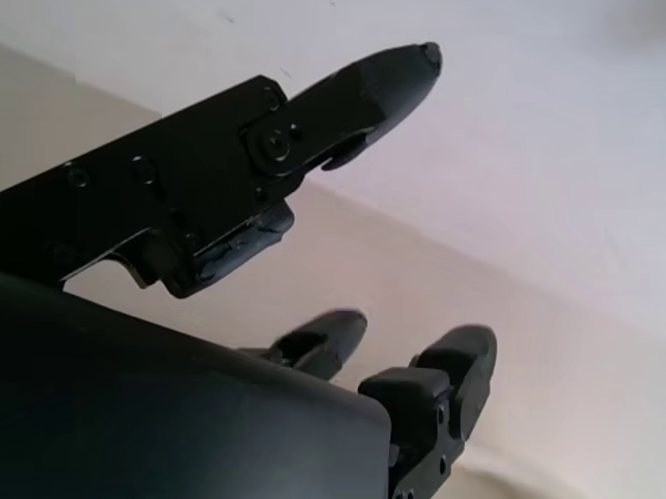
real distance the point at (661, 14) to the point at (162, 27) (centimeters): 36
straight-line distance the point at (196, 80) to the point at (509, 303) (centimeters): 53
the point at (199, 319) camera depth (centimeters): 67
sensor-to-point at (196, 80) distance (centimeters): 51
